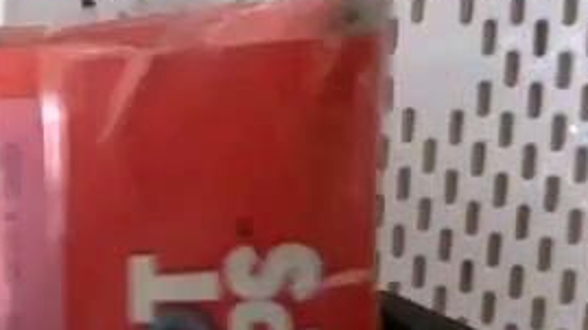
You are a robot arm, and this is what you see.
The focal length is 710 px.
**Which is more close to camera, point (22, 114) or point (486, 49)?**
point (22, 114)

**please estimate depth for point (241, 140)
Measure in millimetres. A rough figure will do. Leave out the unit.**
66

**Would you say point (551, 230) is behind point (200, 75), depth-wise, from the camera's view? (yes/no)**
yes

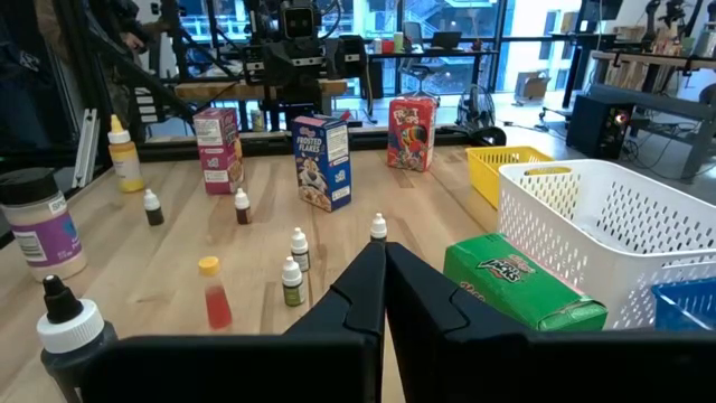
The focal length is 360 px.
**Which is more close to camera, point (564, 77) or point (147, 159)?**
point (147, 159)

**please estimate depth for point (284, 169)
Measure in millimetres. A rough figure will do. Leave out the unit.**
669

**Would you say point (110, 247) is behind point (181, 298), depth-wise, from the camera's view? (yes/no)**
yes

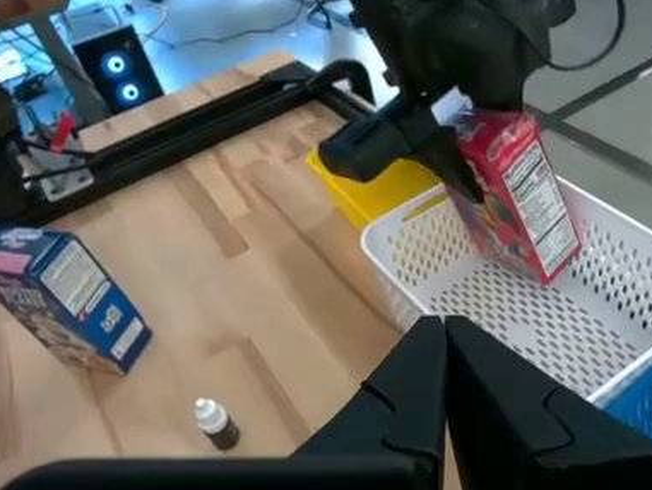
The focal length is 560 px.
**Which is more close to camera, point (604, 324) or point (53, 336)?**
point (604, 324)

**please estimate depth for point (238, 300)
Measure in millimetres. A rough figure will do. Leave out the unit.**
495

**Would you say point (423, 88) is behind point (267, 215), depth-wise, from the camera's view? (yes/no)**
no

